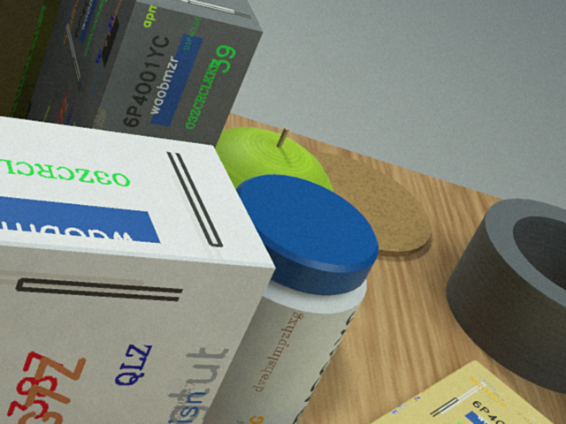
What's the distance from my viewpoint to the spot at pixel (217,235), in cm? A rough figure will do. 32
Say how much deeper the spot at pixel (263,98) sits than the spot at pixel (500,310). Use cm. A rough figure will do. 237
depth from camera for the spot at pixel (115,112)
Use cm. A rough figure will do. 38
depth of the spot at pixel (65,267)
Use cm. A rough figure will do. 29
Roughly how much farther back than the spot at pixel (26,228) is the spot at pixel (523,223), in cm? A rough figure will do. 35
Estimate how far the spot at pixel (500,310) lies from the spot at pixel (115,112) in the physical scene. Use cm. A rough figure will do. 28
